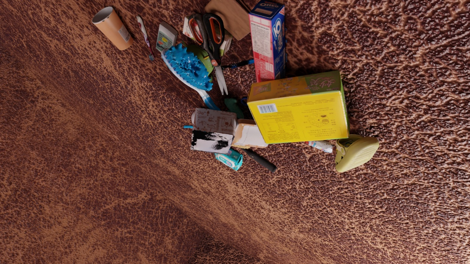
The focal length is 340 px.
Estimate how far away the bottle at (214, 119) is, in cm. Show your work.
Opposite edges: (191, 118), (236, 124)
Actual size across the view ≈ 16.1 cm
Apparent size = sqrt((236 - 191)^2 + (124 - 118)^2) = 45 px
Distance = focal length * actual size / apparent size = 340 * 16.1 / 45 = 121.6 cm
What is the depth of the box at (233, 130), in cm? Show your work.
Opposite edges: (191, 136), (267, 144)
Actual size across the view ≈ 24.3 cm
Apparent size = sqrt((267 - 191)^2 + (144 - 136)^2) = 76 px
Distance = focal length * actual size / apparent size = 340 * 24.3 / 76 = 108.7 cm
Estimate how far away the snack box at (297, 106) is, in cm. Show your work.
Opposite edges: (253, 117), (345, 103)
Actual size across the view ≈ 22.1 cm
Apparent size = sqrt((345 - 253)^2 + (117 - 103)^2) = 93 px
Distance = focal length * actual size / apparent size = 340 * 22.1 / 93 = 80.8 cm
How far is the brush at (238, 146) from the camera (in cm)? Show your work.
Opposite edges: (184, 125), (248, 148)
Actual size across the view ≈ 23.9 cm
Apparent size = sqrt((248 - 184)^2 + (148 - 125)^2) = 68 px
Distance = focal length * actual size / apparent size = 340 * 23.9 / 68 = 119.5 cm
